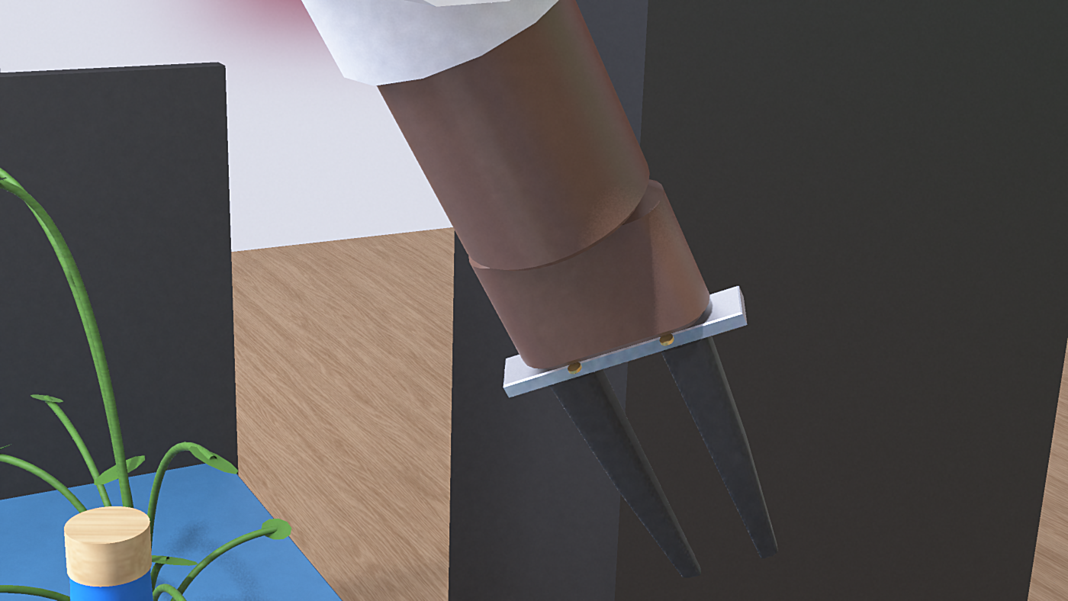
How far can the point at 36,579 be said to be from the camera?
1103mm

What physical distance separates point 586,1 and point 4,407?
0.60m

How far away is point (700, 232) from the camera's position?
132.9 centimetres

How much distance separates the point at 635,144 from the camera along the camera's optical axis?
0.47 meters

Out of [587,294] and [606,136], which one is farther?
[587,294]

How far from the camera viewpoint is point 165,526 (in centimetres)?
119.0

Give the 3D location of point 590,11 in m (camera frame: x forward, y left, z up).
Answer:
(1.314, -0.050, 0.255)

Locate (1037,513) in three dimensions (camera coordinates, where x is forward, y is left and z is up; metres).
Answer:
(1.679, -0.568, -0.241)

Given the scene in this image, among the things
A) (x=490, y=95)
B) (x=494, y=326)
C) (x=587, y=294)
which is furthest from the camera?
(x=494, y=326)

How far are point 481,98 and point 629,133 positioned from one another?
60 mm

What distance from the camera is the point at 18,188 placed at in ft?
2.27

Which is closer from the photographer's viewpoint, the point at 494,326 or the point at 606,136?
the point at 606,136

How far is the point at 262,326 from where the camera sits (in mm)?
4309

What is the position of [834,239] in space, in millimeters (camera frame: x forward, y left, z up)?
(1410, -285, 57)

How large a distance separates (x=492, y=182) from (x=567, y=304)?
6.7 cm

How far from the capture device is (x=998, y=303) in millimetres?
1547

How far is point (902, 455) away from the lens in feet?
5.06

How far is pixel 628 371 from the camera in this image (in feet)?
4.38

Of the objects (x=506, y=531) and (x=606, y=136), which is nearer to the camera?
(x=606, y=136)

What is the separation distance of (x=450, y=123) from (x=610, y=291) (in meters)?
0.09

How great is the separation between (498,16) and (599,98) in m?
0.05

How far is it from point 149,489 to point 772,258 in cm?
59.4

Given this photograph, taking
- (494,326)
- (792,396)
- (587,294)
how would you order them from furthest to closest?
1. (494,326)
2. (792,396)
3. (587,294)
